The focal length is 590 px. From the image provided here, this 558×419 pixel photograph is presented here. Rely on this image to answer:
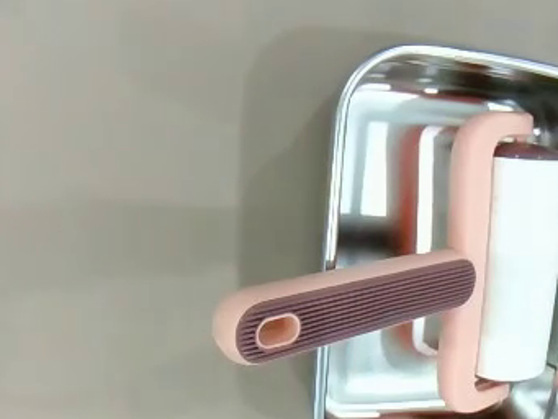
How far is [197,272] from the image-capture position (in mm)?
263

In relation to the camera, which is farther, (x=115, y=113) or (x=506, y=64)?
(x=115, y=113)

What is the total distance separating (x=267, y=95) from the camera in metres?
0.255

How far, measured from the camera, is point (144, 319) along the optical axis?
0.262 meters

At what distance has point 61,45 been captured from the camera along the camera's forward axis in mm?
238

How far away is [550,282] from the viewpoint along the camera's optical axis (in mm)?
245

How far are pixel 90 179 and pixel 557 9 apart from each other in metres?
0.238

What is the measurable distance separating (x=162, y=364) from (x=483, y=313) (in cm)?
14.7

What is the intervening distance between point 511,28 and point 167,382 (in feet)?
0.777

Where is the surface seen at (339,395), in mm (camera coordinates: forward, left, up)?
(278, -30, -90)

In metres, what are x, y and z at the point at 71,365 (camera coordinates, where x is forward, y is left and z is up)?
(0.260, 0.098, -0.071)

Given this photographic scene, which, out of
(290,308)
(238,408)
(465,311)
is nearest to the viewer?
(290,308)

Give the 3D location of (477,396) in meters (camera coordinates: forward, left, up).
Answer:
(0.246, -0.089, -0.082)

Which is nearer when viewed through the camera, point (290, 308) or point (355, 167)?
point (290, 308)

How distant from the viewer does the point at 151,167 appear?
25.2 centimetres

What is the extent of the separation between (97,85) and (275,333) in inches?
5.29

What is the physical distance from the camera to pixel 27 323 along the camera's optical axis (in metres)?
0.254

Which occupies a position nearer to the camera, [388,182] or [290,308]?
[290,308]

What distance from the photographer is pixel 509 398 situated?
271 millimetres

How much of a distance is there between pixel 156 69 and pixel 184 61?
0.040 ft

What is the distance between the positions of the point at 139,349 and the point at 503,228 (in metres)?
0.170

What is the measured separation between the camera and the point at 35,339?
25.6cm

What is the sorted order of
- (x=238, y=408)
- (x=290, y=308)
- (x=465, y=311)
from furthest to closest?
1. (x=238, y=408)
2. (x=465, y=311)
3. (x=290, y=308)
